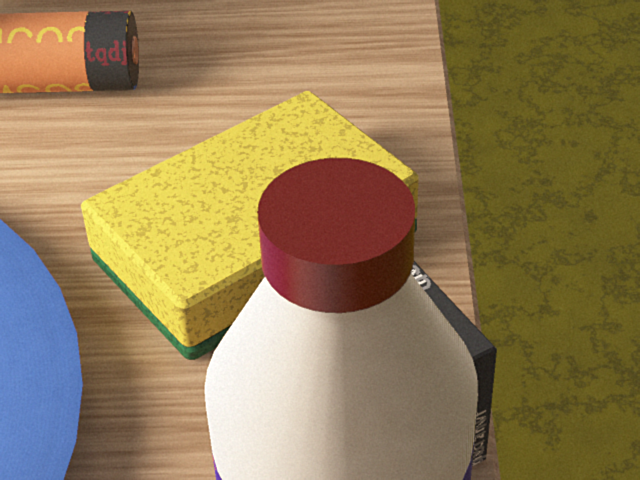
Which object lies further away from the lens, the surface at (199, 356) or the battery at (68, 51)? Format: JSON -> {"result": "battery at (68, 51)"}
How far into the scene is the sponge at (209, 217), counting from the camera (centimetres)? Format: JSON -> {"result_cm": 45.1}
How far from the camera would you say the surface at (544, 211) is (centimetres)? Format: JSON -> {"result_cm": 168.6}
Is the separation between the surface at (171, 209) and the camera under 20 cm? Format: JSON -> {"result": false}
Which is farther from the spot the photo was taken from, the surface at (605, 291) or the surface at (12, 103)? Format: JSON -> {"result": "surface at (605, 291)"}
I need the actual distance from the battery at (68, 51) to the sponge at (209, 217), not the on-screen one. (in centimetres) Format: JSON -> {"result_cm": 12.2}
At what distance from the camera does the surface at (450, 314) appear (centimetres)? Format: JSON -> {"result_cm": 38.1}
